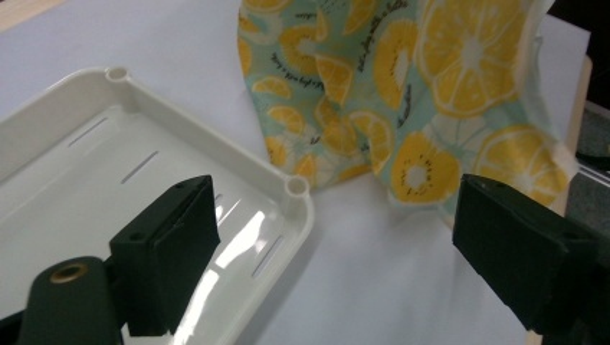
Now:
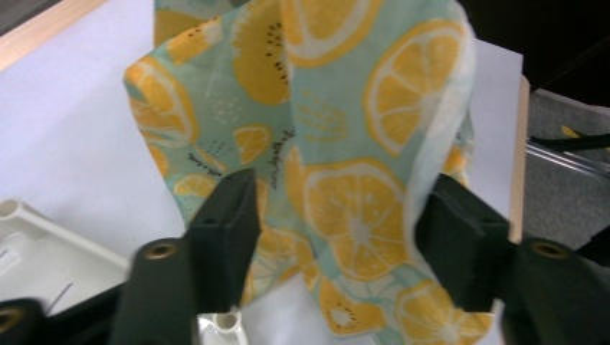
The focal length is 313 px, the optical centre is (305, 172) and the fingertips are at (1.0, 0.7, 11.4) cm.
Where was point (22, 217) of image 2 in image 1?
[130, 83]
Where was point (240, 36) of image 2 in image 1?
out of view
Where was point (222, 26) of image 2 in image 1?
out of view
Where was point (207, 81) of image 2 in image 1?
out of view
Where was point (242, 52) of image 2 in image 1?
out of view
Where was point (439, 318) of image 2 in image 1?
[520, 164]
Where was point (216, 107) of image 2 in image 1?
out of view
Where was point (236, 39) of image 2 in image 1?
out of view
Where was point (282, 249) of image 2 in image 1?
[347, 148]
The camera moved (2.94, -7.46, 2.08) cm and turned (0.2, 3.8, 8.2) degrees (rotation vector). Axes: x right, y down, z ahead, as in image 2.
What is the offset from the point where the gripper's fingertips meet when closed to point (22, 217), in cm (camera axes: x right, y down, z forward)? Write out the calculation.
Match in image 1: (130, 83)
Lens distortion: small
With the camera's turn undone = (130, 83) rotated by (-0.2, -3.8, -8.2) degrees = (90, 109)
Parallax in y = 109 - 217 = -108 px
Pixels from centre = 109 - 172 = -63 px
Depth = (focal length · move down - pixels from centre · move ahead) / parallax = (313 · (-7.46) - (-63) · 2.08) / (-108) = (-2334.98 - (-131.04)) / (-108) = -2203.94 / (-108) = 20.4 cm
Right of the camera ≈ -18.6 cm
Down from the camera ≈ 3.0 cm
From the fingertips = (right, down, depth) - fingertips = (-18.6, 3.0, 20.4) - (1.0, 0.7, 11.4) = (-19.6, 2.3, 9.0) cm
Is that point where the fingertips would close? no
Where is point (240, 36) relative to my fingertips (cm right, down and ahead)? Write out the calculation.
Match in image 1: out of view, so can't triangulate
Depth by eye ≈ 12.2 cm
Right of the camera = (x - centre x) · depth / focal length = (240 - 305) · 12.2 / 313 = -2.5 cm
Down from the camera = (y - centre y) · depth / focal length = (36 - 172) · 12.2 / 313 = -5.3 cm
From the fingertips = (right, down, depth) - fingertips = (-2.5, -5.3, 12.2) - (1.0, 0.7, 11.4) = (-3.5, -6.0, 0.8) cm
Is that point where the fingertips would close? no
